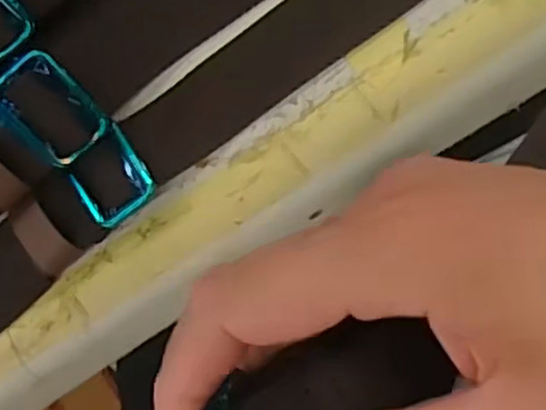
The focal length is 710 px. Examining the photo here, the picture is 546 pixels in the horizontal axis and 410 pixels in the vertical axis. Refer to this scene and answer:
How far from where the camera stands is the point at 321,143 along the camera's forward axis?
0.300 metres

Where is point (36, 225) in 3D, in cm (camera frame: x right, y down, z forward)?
(-10.3, 0.9, 31.0)

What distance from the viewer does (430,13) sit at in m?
0.293

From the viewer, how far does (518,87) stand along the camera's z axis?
297 millimetres

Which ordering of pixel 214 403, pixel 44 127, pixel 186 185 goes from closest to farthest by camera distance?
1. pixel 214 403
2. pixel 44 127
3. pixel 186 185

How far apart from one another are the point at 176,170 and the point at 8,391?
134 mm

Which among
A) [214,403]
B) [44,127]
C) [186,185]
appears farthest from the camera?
[186,185]

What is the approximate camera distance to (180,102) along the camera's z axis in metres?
0.312

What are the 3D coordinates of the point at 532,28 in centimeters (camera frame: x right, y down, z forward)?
(10.5, -7.1, 28.6)

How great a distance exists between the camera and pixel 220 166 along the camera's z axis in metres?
0.310

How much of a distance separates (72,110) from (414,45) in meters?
0.143

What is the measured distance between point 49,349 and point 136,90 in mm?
126

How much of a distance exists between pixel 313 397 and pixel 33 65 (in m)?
0.177

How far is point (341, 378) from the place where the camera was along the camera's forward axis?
18.2 centimetres

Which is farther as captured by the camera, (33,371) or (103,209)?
(33,371)

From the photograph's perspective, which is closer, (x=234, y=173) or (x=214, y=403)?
(x=214, y=403)

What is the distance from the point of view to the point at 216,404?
182 mm

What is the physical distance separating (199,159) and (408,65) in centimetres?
9.8

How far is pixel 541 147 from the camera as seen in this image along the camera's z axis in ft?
0.881

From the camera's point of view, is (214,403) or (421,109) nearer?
(214,403)

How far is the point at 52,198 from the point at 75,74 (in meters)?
0.054

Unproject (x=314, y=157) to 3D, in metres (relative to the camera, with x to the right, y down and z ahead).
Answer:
(0.018, -0.020, 0.301)

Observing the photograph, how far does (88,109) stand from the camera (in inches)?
11.57
